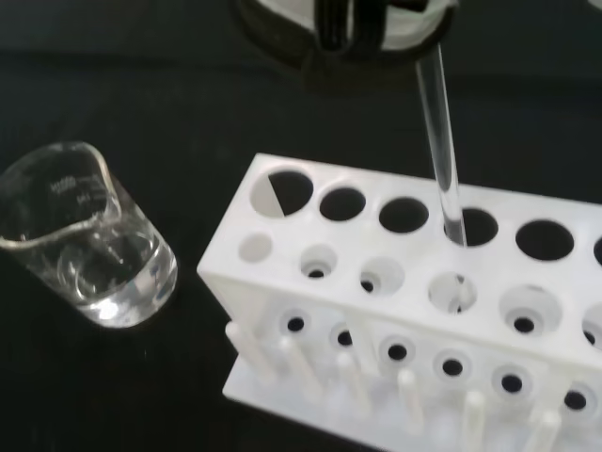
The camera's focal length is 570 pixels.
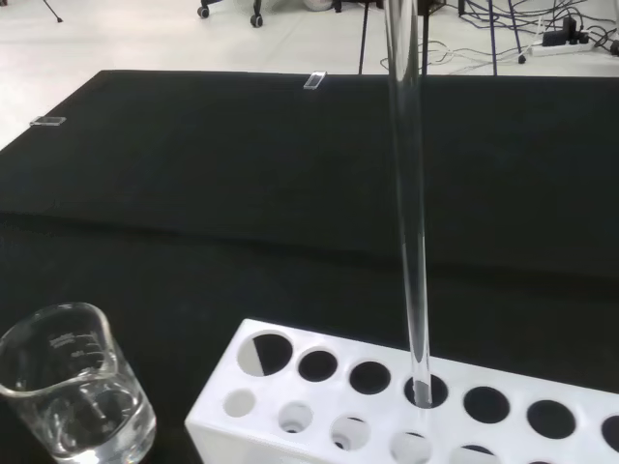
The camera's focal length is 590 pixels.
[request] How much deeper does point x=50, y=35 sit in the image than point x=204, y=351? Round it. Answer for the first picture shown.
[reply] 0.23 m.
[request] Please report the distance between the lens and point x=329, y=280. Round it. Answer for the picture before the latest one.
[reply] About 0.24 m.
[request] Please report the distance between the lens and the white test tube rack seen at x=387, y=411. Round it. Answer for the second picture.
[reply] It's 0.29 m away.
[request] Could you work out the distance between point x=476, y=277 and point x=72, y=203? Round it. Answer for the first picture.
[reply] Looks like 0.24 m.
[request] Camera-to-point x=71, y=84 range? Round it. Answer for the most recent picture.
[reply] Roughly 2.80 m.
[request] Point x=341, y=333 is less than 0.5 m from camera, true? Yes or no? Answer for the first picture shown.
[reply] Yes
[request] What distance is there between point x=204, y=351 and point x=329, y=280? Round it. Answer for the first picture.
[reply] About 0.13 m.
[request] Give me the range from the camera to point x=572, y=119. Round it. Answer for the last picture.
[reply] I'd say 0.63 m.
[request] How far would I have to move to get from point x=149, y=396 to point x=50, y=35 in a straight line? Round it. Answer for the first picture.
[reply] Approximately 0.40 m.
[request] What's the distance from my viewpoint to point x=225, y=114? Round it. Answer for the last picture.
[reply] 0.74 m or so.
